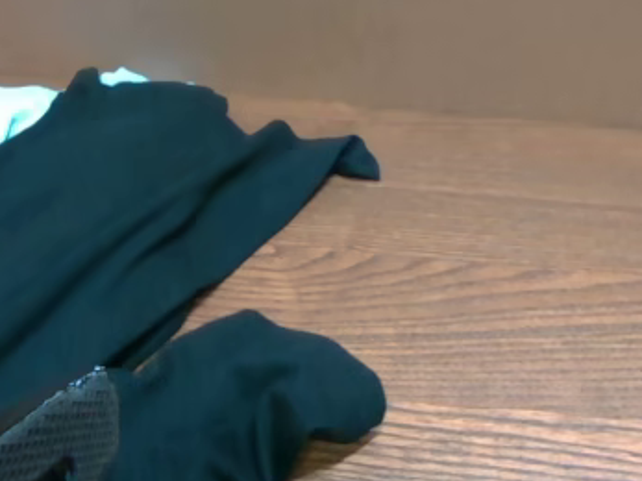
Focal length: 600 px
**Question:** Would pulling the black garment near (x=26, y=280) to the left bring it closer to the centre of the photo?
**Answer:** no

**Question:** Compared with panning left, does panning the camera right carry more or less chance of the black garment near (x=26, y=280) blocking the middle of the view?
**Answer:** less

